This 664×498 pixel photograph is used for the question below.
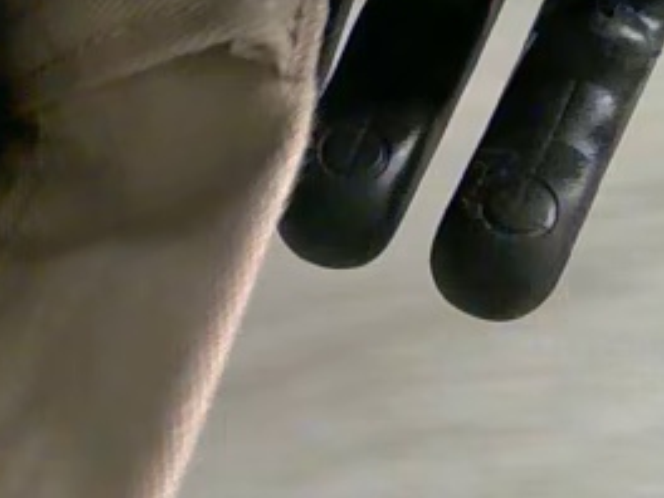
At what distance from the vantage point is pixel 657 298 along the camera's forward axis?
56.4 cm

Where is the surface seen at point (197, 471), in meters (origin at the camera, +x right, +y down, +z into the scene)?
(-0.069, 0.113, 0.497)

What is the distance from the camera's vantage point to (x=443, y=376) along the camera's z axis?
0.53 metres

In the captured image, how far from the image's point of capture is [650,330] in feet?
1.82

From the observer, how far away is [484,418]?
20.66 inches

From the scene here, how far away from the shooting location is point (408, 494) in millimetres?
504

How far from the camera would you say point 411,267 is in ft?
1.83

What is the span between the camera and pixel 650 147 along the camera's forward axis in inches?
23.86

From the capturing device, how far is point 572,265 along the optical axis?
1.863 feet

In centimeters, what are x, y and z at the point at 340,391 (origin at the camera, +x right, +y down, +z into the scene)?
(0.4, 7.5, 52.3)

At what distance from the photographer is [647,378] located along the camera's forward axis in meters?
0.54
